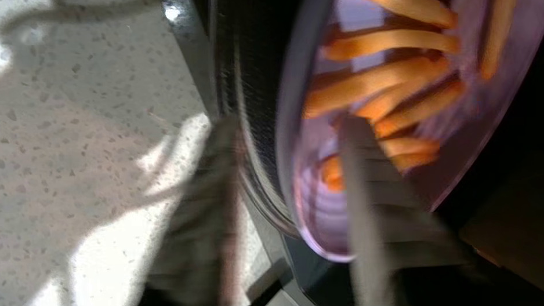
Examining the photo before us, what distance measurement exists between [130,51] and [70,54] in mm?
25

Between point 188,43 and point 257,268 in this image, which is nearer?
point 188,43

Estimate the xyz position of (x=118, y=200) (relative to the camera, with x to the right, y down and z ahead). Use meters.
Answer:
(-0.083, 0.026, 0.197)

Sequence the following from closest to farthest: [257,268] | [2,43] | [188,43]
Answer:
[2,43] < [188,43] < [257,268]

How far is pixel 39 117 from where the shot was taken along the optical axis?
0.151 metres

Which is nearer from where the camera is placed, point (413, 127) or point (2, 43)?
point (2, 43)

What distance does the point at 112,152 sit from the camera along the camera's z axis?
18.2 centimetres

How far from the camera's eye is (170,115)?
0.194 m

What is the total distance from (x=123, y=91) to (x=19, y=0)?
5.4 centimetres

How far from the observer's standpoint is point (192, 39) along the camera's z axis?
0.181 m

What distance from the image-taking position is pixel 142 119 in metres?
0.184

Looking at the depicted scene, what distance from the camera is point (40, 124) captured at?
152mm

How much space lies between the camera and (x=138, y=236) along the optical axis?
21.9 centimetres

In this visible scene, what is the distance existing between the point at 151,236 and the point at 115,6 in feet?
0.444

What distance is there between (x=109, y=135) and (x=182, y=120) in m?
0.039

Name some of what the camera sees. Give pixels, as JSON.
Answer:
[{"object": "glass turntable", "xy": [254, 108]}]

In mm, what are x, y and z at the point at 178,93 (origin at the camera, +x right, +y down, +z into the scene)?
(-48, -31, 191)

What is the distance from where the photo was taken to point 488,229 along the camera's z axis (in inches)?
10.58
